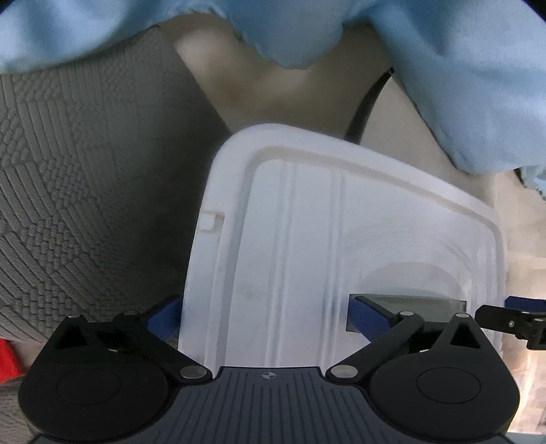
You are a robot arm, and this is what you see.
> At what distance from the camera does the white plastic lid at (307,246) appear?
147 mm.
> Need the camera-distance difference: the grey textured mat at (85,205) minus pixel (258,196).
78 mm.
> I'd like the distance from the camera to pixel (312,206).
151 mm.
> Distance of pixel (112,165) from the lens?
246 mm.
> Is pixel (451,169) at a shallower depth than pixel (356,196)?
No.
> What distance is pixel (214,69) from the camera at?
373 mm.
